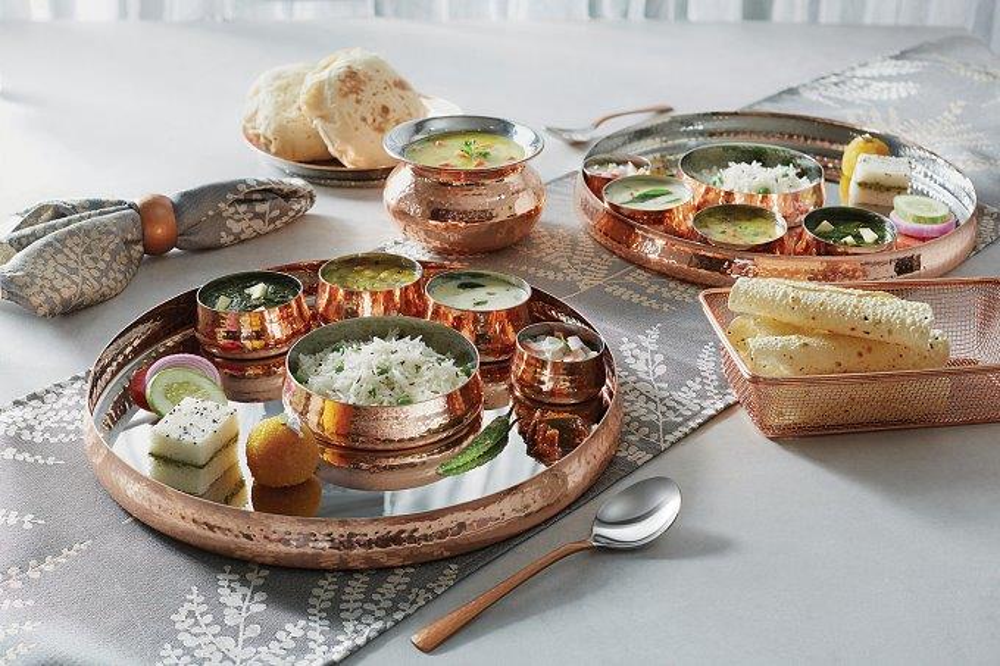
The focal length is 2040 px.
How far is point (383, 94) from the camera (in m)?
1.709
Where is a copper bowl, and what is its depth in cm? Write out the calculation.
Location: (384, 416)
Endpoints: (283, 393), (481, 388)
Apparent size = √((481 - 283)² + (393 - 388)²) = 198 px
Actual size ≈ 12.4 cm
Distance = focal length · actual size / apparent size = 2040 · 12.4 / 198 = 127.8 cm
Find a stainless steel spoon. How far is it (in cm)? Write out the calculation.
Location: (608, 532)
Endpoints: (413, 644), (678, 488)
Apparent size = √((678 - 413)² + (644 - 488)²) = 308 px
Actual size ≈ 18.4 cm
Distance = focal length · actual size / apparent size = 2040 · 18.4 / 308 = 121.9 cm
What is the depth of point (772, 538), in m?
1.225
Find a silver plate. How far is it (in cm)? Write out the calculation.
Location: (775, 265)
Endpoints: (578, 188), (975, 218)
Apparent size = √((975 - 578)² + (218 - 188)²) = 398 px
Actual size ≈ 31.9 cm
Distance = focal length · actual size / apparent size = 2040 · 31.9 / 398 = 163.5 cm
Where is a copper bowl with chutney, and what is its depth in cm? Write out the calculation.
Location: (463, 183)
Endpoints: (390, 175), (544, 190)
Apparent size = √((544 - 390)² + (190 - 175)²) = 155 px
Actual size ≈ 12.0 cm
Distance = focal length · actual size / apparent size = 2040 · 12.0 / 155 = 157.9 cm
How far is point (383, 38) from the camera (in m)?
2.174
